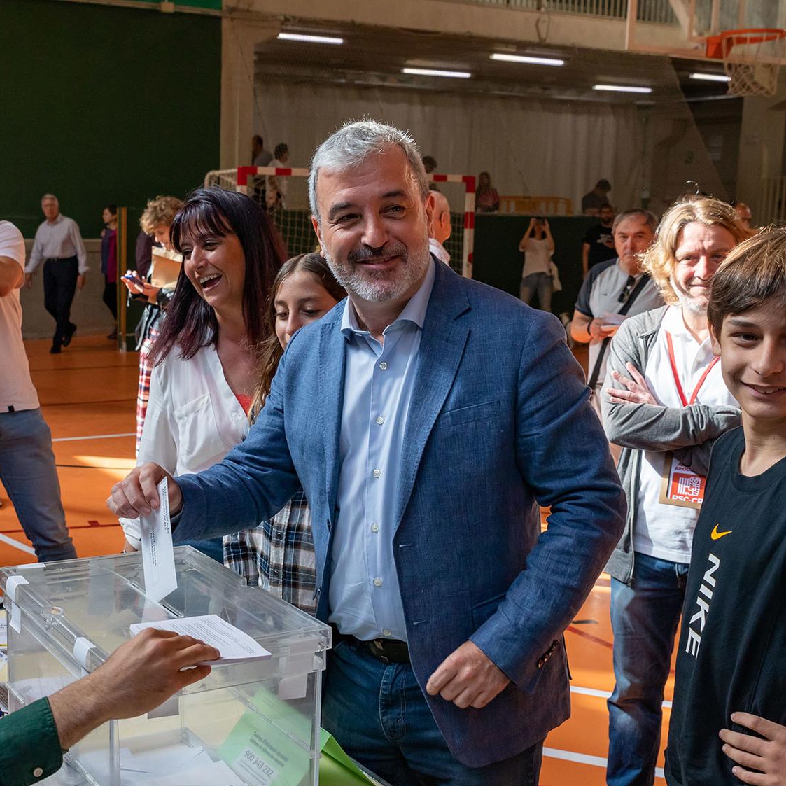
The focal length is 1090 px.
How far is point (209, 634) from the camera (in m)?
1.646
